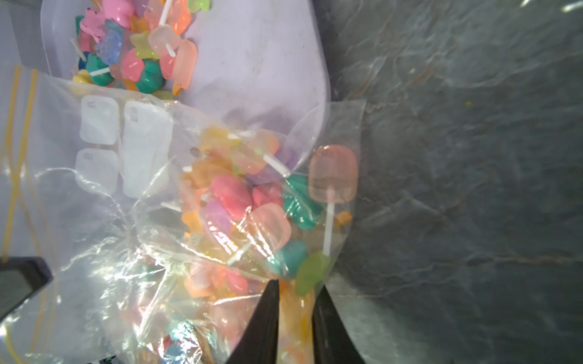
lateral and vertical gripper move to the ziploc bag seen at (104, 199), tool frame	left by 115 mm, up by 22 mm
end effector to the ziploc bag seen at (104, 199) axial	41 mm
